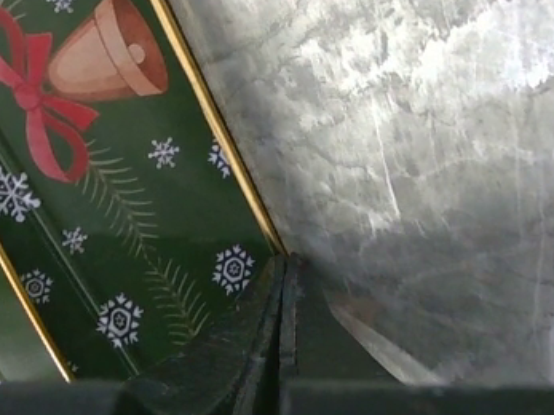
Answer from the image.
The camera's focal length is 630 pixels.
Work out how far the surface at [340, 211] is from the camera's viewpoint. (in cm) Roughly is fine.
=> around 12 cm
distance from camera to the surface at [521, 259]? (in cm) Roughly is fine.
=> around 8 cm
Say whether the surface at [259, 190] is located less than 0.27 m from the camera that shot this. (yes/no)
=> yes
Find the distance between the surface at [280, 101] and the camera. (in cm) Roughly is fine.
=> around 11 cm
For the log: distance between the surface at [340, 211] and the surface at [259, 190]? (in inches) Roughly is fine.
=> around 1 in
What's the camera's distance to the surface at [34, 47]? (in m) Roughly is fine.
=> around 0.12 m
